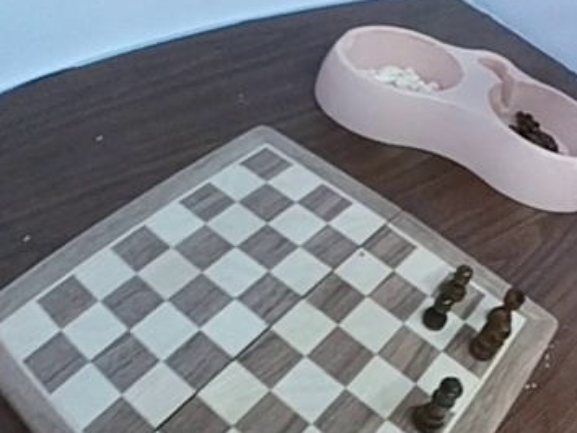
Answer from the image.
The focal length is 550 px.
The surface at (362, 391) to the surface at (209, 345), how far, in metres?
0.093 metres
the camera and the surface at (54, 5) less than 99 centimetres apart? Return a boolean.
True
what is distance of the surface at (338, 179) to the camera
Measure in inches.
16.6 inches
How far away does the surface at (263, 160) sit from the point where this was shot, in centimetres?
43.0 centimetres
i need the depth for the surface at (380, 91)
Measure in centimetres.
48.2 centimetres
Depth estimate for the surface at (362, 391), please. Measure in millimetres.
299 millimetres
